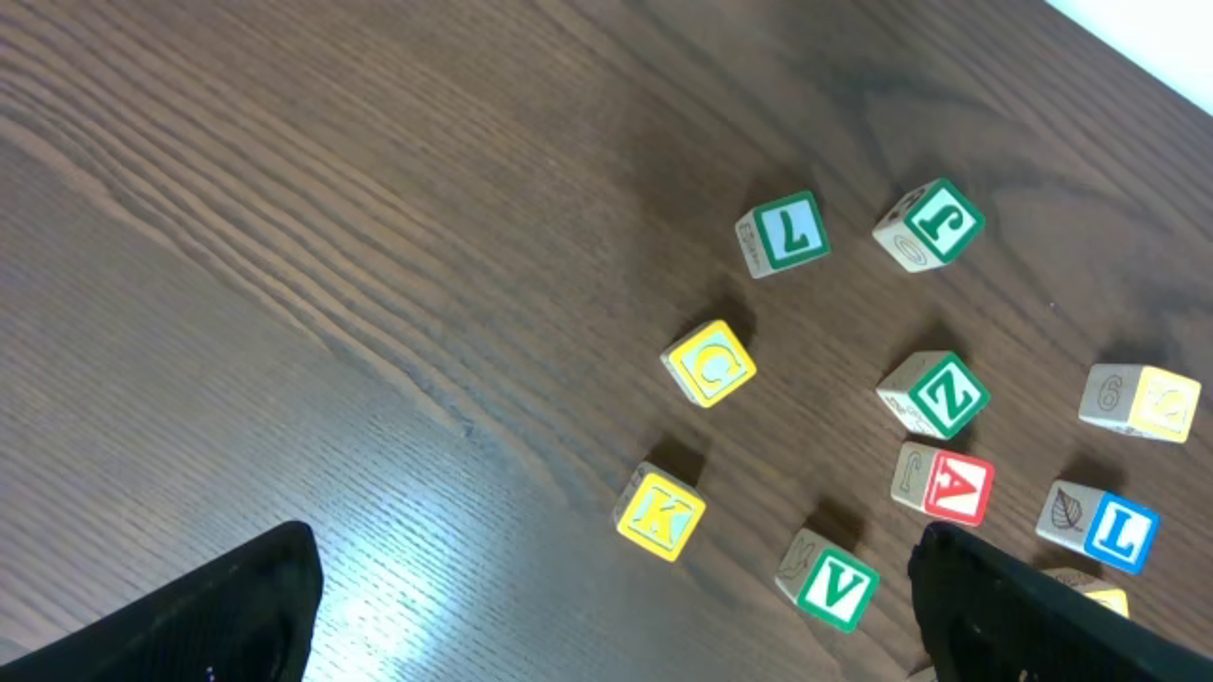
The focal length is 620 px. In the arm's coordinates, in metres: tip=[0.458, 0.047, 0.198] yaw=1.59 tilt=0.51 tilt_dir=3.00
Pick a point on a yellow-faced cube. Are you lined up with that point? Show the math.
Yellow-faced cube: pixel (709, 362)
Spot straight below the gripper: (573, 432)
Offset right in the picture ≈ 0.059 m
Offset up in the picture ≈ 0.034 m
Picture right, in the arm's axes = (cos(yaw), sin(yaw)) = (cos(1.59), sin(1.59)) = (-0.019, 1.000)
Picture up, in the arm's axes = (-sin(yaw), cos(yaw)) = (-1.000, -0.019)
Move = offset right × picture right + offset up × picture up = 0.059 × (-0.019, 1.000) + 0.034 × (-1.000, -0.019) = (-0.035, 0.058) m
Target = tip + move = (0.458, 0.047) + (-0.035, 0.058) = (0.423, 0.105) m
Length of the move = √((-0.035)² + 0.058²) = 0.068 m
Lined up (within 0.02 m)? 0.068 ≥ 0.02, so no
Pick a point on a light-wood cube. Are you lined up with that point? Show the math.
Light-wood cube: pixel (933, 391)
Spot straight below the gripper: (573, 432)
Offset right in the picture ≈ 0.163 m
Offset up in the picture ≈ 0.022 m
Picture right, in the arm's axes = (cos(yaw), sin(yaw)) = (cos(1.59), sin(1.59)) = (-0.019, 1.000)
Picture up, in the arm's axes = (-sin(yaw), cos(yaw)) = (-1.000, -0.019)
Move = offset right × picture right + offset up × picture up = 0.163 × (-0.019, 1.000) + 0.022 × (-1.000, -0.019) = (-0.025, 0.163) m
Target = tip + move = (0.458, 0.047) + (-0.025, 0.163) = (0.433, 0.210) m
Length of the move = √((-0.025)² + 0.163²) = 0.165 m
Lined up (within 0.02 m)? 0.165 ≥ 0.02, so no
